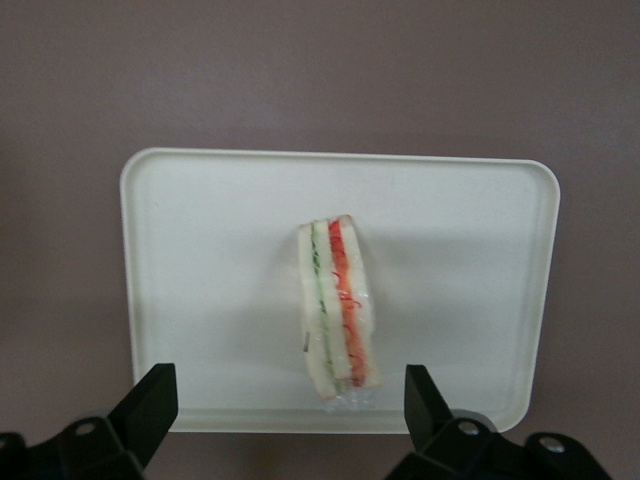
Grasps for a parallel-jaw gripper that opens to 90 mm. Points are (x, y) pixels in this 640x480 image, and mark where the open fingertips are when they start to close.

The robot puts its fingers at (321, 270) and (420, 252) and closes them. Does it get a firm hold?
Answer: No

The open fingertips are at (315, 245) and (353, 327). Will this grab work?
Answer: No

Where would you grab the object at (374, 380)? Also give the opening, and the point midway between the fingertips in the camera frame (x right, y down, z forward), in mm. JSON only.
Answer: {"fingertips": [[291, 309], [381, 298]], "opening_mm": 73, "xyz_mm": [11, 47, 313]}

